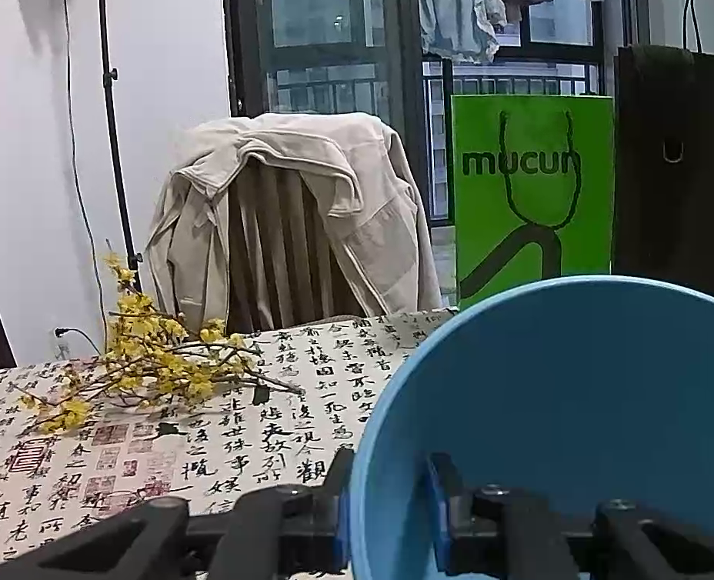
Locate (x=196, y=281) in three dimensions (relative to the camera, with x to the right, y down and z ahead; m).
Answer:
(-0.369, -0.023, 1.293)

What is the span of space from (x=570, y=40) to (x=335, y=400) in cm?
396.2

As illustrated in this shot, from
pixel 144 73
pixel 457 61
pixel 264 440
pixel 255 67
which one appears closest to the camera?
pixel 264 440

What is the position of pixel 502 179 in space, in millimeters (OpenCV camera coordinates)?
(154, -119, 594)

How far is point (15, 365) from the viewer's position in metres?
1.145

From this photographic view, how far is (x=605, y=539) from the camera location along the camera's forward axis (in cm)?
8.4

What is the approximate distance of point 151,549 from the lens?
3.04 inches

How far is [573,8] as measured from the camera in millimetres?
3416

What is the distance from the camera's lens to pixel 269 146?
4.123ft

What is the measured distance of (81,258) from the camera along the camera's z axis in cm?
185.6

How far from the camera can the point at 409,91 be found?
2.050 m

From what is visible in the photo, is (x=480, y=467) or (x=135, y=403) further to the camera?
(x=135, y=403)

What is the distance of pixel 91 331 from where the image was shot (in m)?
1.835

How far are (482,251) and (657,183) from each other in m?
0.215

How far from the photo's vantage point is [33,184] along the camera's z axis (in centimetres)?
154.3

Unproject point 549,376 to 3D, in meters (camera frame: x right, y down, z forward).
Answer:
(0.062, 0.028, 0.177)

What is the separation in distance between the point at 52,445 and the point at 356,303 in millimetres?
929

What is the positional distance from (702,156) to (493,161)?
23.6 centimetres

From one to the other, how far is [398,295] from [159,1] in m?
1.258

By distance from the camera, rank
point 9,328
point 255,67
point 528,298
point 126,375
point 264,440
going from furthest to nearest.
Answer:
point 255,67 > point 9,328 > point 126,375 > point 264,440 > point 528,298

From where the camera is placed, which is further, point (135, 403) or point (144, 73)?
point (144, 73)

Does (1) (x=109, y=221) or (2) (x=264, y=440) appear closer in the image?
(2) (x=264, y=440)

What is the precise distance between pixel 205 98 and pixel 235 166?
73.1 centimetres
